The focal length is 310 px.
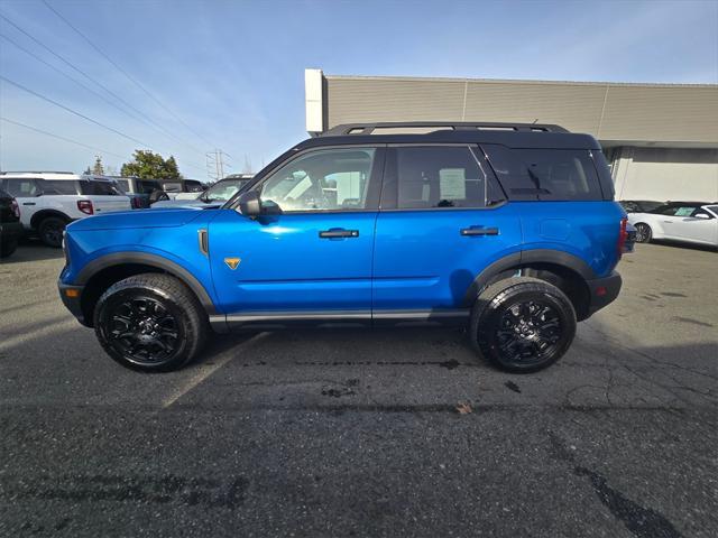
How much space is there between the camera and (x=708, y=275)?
21.3 ft

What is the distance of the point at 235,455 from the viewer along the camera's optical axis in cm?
187

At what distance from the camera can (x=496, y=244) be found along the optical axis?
99.5 inches

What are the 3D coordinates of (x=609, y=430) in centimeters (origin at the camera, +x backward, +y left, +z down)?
(-208, -169, 110)

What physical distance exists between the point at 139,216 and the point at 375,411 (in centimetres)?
249

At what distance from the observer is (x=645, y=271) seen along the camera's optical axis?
21.8 feet

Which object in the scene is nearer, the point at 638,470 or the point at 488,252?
the point at 638,470

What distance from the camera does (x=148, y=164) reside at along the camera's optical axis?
3559 centimetres

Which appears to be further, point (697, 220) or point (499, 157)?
point (697, 220)

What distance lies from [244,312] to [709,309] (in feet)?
20.8

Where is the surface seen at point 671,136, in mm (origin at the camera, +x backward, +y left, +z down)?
(-14289, -14531, -6183)

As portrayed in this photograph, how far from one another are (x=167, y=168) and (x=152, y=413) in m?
43.3

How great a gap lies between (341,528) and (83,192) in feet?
33.9

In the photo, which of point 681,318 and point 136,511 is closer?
point 136,511

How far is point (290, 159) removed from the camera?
259 centimetres

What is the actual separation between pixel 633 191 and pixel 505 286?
20.0 meters

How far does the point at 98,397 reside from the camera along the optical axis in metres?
2.41

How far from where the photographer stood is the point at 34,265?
6.47m

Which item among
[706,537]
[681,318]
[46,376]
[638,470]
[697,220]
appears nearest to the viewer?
[706,537]

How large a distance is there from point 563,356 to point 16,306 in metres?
6.92

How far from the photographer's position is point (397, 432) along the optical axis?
2064 mm

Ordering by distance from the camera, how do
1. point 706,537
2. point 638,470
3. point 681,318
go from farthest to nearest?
point 681,318 > point 638,470 > point 706,537

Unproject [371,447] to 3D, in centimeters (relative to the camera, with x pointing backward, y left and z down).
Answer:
(-194, -8, 113)
